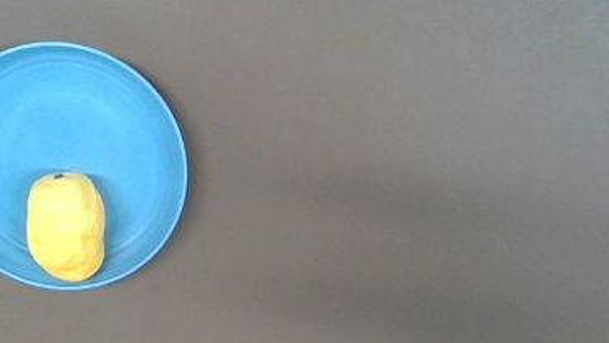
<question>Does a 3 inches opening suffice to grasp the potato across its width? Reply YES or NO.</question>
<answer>YES.</answer>
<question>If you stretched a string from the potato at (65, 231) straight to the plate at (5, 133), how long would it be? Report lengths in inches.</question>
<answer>3.8 inches.</answer>
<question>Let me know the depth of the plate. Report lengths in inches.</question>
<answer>20.0 inches.</answer>
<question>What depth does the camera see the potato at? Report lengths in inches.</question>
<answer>19.0 inches.</answer>
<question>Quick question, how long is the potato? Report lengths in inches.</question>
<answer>3.4 inches.</answer>
